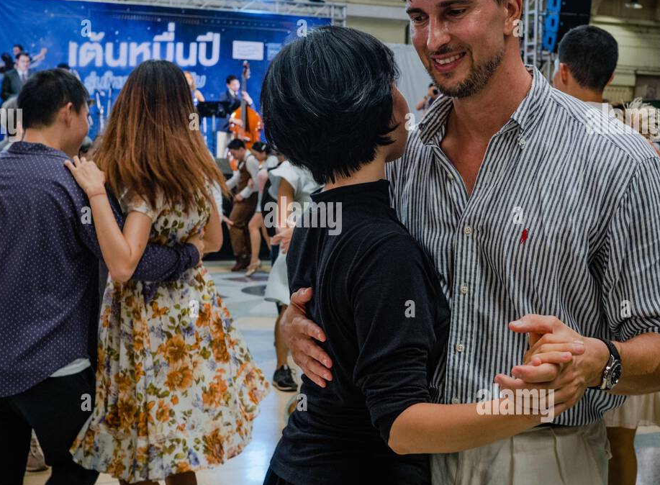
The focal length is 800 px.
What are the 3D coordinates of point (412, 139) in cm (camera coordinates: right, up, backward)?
(16, 20, -154)

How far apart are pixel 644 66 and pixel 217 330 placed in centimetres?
2523

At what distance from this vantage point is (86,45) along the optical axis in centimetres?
1385

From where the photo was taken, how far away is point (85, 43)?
13.8 m

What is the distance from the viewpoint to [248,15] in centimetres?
1465

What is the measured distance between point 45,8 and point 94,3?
824 mm

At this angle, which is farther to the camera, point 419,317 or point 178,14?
point 178,14

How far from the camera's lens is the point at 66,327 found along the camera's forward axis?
2.34 m

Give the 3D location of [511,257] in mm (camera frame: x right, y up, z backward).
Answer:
(304, -25, -1348)

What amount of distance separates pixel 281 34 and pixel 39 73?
42.7 ft

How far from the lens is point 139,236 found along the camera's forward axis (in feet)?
8.06

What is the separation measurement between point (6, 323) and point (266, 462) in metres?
1.96

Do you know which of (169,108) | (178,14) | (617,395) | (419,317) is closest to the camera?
(419,317)

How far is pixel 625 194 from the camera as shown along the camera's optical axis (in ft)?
4.26

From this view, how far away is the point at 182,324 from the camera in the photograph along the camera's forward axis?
2.63 m

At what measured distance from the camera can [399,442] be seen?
46.6 inches

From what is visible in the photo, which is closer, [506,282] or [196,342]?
[506,282]

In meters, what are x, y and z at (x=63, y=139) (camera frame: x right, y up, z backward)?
(-0.85, 0.33, -2.52)

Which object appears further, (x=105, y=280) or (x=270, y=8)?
(x=270, y=8)

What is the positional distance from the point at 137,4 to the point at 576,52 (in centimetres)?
1212

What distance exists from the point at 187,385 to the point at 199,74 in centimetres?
1272

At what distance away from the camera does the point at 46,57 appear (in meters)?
13.7

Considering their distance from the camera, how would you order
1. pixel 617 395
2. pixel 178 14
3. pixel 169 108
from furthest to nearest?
pixel 178 14, pixel 169 108, pixel 617 395
